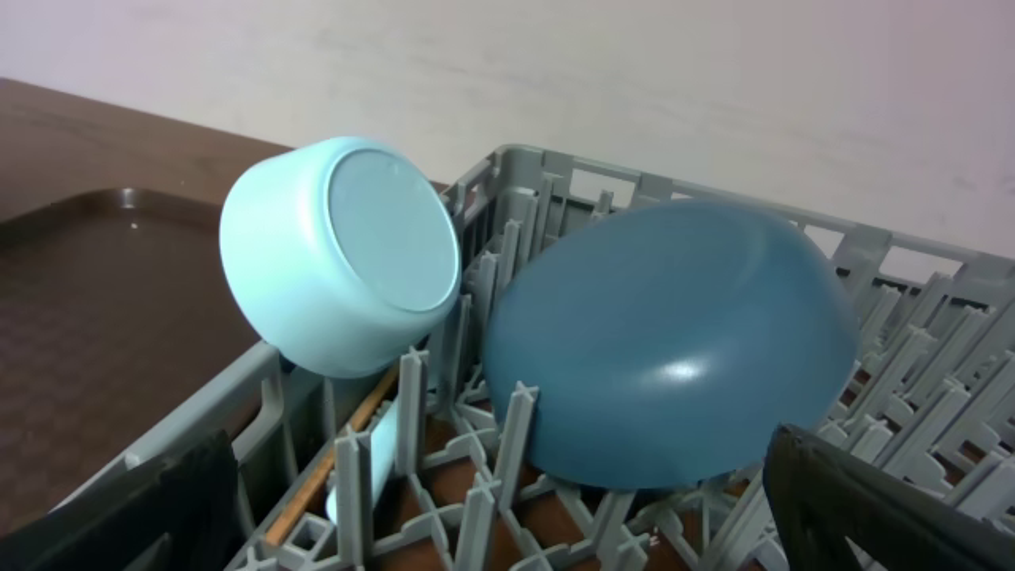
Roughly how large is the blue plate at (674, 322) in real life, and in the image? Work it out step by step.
Physical span ≈ 17.5 cm
Edge pixels: (492, 395), (844, 294)
Span in pixels = √((844 − 492)² + (395 − 294)²) = 366 px
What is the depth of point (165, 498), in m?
0.071
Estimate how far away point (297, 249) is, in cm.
20.3
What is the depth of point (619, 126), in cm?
55.0
